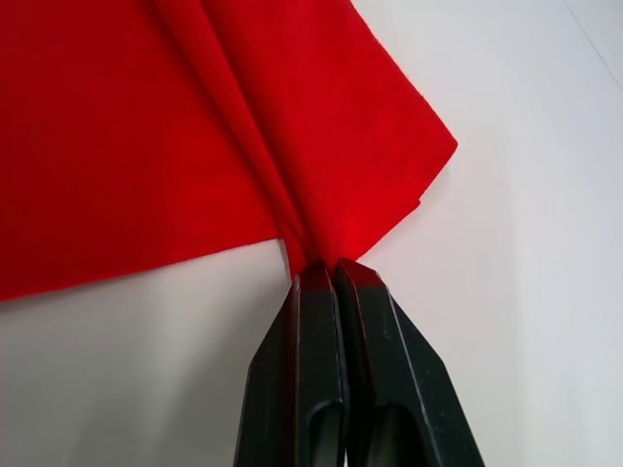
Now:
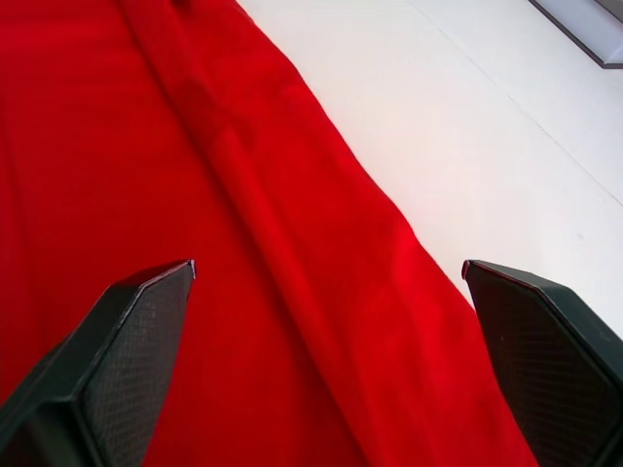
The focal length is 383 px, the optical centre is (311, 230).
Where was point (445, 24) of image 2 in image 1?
out of view
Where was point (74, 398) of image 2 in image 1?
on the gripper
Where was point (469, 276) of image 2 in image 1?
on the gripper
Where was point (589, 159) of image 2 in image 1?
out of view
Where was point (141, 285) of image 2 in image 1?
on the gripper
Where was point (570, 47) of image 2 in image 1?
out of view
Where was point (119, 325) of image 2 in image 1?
on the gripper
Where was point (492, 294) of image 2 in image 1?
on the gripper
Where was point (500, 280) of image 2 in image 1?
on the gripper
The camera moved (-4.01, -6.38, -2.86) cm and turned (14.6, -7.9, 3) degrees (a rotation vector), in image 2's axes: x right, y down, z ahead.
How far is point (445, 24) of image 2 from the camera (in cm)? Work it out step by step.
Same point in image 1: out of view, so can't triangulate
Estimated depth: about 32.0 cm
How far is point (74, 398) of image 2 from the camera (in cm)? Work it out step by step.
Same point in image 1: it moves with the camera, so can't triangulate
Estimated depth: about 5.2 cm
